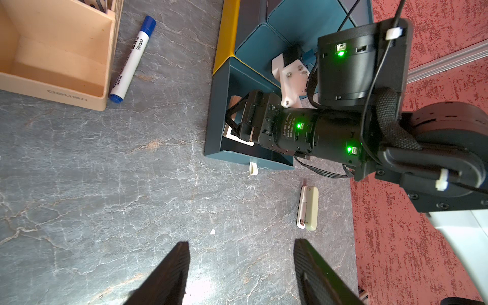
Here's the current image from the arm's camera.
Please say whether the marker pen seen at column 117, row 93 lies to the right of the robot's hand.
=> no
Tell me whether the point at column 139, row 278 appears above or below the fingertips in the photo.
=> The point at column 139, row 278 appears below the fingertips in the photo.
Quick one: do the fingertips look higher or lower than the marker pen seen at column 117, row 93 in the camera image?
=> In the camera image, the fingertips appear lower than the marker pen seen at column 117, row 93.
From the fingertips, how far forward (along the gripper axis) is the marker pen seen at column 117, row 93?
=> Along where the gripper points, the separation between its tips and the marker pen seen at column 117, row 93 is 0.177 m.
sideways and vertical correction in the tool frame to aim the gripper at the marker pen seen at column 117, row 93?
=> To center the marker pen seen at column 117, row 93 on the tool axis, the gripper moves 0.167 m left and 0.049 m up.
